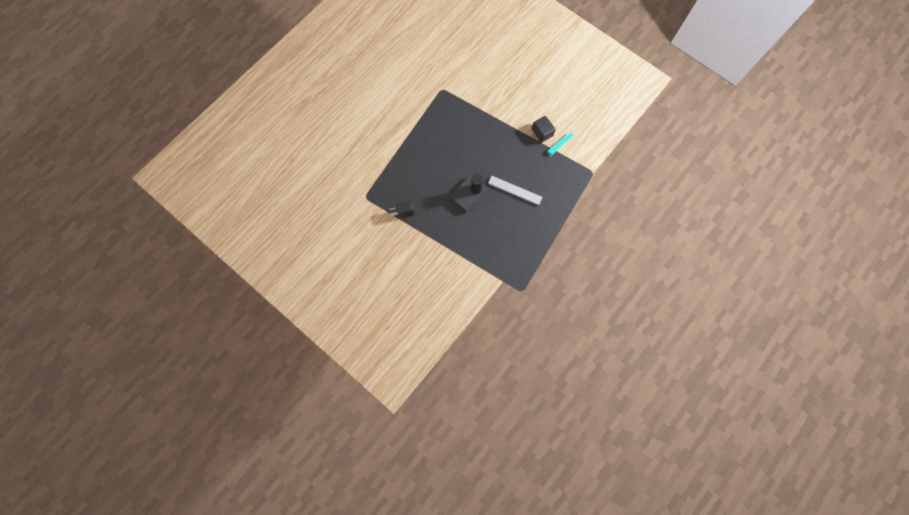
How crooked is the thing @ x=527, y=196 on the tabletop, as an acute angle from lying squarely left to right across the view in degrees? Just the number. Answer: 25
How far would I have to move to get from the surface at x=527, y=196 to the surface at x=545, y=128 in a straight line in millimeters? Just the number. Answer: 161
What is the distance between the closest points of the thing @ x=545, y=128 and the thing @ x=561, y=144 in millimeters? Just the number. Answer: 19
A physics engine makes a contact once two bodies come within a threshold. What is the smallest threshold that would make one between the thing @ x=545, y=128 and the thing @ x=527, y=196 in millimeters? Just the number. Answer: 125
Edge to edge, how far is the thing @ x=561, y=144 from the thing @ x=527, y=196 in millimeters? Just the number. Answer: 104
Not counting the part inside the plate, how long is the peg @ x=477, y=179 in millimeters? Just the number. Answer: 54
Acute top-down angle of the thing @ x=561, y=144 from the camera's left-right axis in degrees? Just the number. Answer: 41
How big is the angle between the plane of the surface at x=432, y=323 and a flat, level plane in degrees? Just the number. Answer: 0
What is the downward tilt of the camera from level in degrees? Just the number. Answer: 75
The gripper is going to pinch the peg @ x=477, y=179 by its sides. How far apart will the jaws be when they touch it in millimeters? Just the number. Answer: 25
